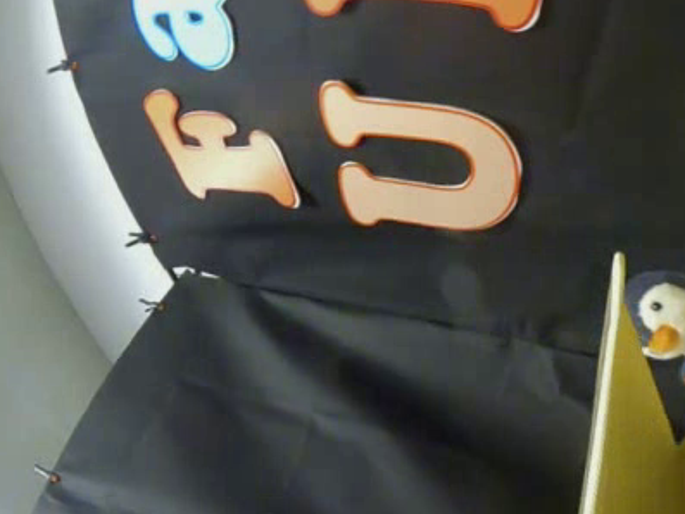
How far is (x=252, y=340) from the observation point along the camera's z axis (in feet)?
4.410

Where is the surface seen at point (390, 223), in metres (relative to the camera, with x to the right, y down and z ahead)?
(0.085, -0.069, 1.028)

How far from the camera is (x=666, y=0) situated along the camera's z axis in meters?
0.491

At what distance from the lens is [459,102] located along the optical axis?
74.2 cm

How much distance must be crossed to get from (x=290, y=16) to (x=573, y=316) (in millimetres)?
802

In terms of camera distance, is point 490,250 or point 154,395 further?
point 154,395

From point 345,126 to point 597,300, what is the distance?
56.8 cm

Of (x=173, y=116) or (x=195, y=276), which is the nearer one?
(x=173, y=116)

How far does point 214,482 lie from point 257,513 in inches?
5.10

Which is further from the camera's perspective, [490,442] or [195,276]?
[195,276]

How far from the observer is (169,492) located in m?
1.108

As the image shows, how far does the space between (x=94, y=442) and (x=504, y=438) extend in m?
0.983

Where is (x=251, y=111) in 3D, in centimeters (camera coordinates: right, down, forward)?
(-17.6, -28.4, 95.3)

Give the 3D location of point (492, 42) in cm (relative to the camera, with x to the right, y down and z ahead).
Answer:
(15.8, -30.9, 64.3)

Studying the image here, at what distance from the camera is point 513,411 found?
3.413 feet

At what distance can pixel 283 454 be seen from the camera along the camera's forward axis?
1.115 meters

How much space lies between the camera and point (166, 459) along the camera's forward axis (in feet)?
3.831

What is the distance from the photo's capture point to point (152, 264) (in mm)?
1743

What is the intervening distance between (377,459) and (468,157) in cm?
67.5

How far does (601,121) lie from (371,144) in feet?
1.175

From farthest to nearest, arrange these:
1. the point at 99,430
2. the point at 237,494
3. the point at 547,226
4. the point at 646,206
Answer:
the point at 99,430 > the point at 237,494 > the point at 547,226 > the point at 646,206

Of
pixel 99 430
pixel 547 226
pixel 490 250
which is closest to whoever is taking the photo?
pixel 547 226

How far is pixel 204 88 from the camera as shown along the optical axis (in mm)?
958
